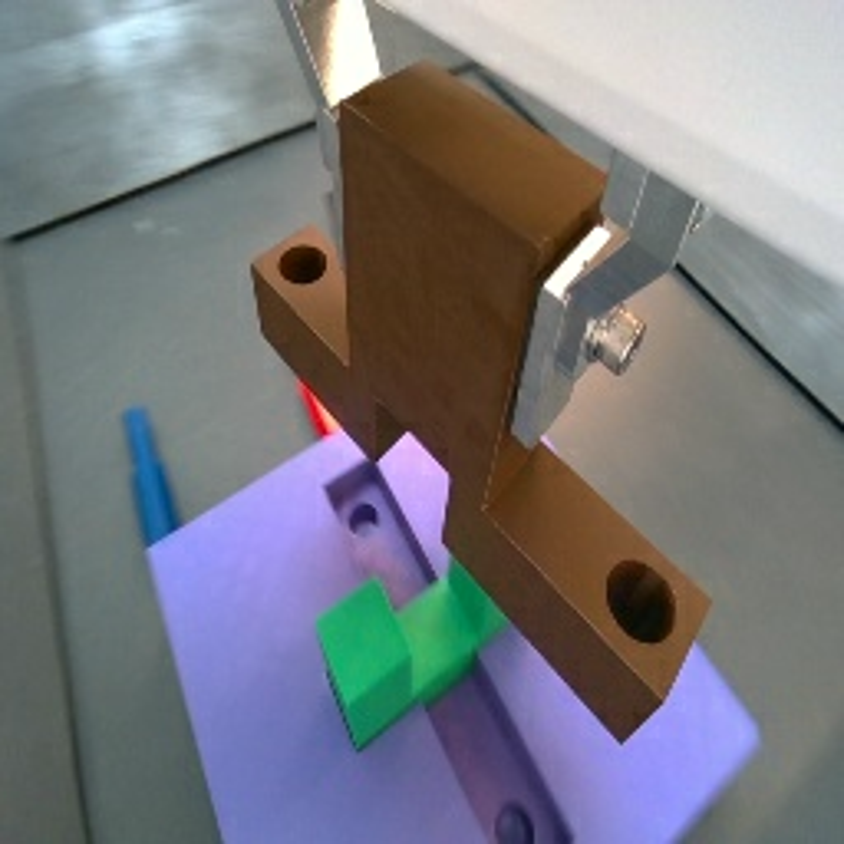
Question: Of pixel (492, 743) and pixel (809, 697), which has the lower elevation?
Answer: pixel (809, 697)

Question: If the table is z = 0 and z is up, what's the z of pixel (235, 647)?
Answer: roughly 0.054 m

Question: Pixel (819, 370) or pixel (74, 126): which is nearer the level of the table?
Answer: pixel (819, 370)

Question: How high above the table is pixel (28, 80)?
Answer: roughly 0.077 m

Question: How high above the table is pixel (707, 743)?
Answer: roughly 0.053 m

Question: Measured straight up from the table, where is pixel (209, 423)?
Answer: roughly 0.000 m

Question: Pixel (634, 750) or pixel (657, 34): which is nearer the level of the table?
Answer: pixel (634, 750)

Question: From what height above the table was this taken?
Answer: roughly 0.314 m

